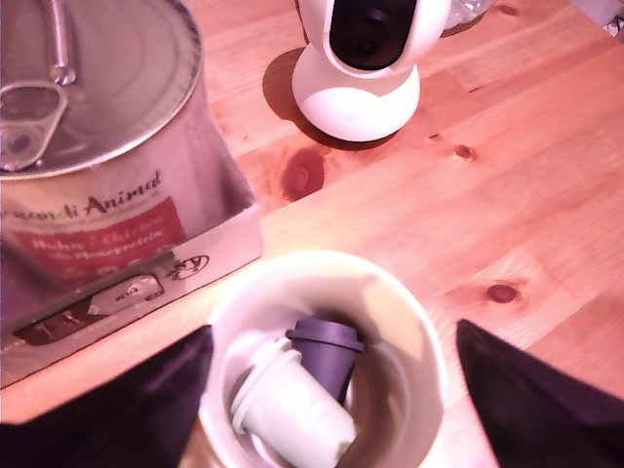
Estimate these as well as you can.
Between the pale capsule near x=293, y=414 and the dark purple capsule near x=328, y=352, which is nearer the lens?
pale capsule
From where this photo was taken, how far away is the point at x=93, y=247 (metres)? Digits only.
0.159
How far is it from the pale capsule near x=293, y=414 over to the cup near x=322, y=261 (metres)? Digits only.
0.055
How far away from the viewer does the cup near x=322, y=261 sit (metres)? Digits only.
0.169
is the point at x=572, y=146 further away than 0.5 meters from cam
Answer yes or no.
no
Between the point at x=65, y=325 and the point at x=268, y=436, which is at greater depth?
point at x=65, y=325
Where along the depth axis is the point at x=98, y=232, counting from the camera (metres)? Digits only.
0.153
